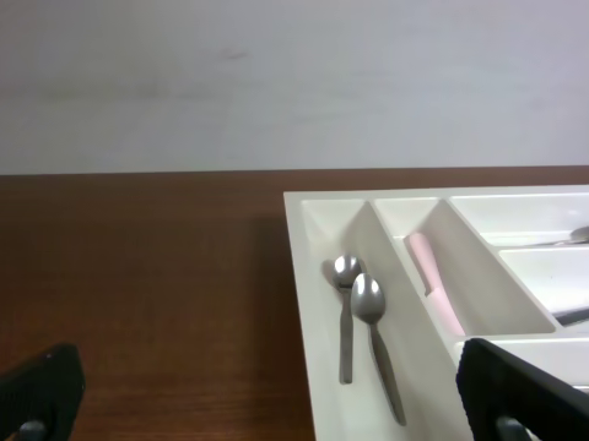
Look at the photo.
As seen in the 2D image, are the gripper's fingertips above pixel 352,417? yes
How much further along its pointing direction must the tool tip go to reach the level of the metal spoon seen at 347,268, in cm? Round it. 25 cm
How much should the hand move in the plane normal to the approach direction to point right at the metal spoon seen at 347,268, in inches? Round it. 3 in to the right, then 5 in down
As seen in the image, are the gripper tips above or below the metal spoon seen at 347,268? below
